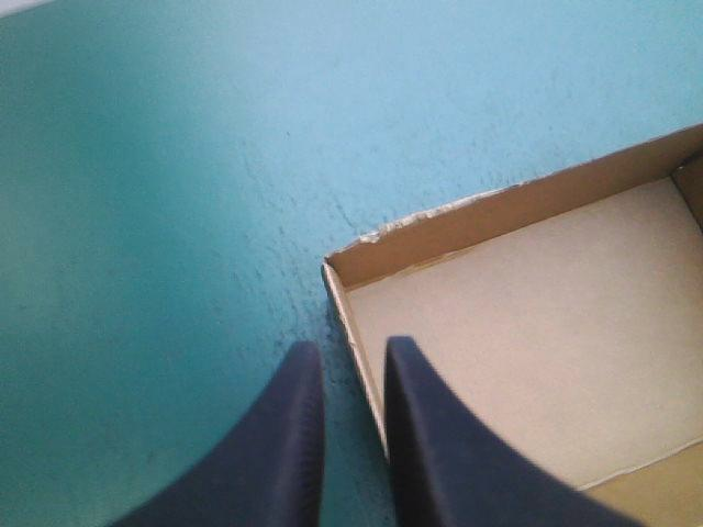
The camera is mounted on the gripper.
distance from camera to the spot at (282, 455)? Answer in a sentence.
I'd say 0.074 m.
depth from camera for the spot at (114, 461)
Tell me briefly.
About 0.359 m.
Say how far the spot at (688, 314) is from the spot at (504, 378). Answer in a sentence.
It's about 0.135 m.
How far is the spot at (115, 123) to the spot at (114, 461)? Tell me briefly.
Just about 0.243 m.
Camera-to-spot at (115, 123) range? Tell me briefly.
0.419 m from the camera.
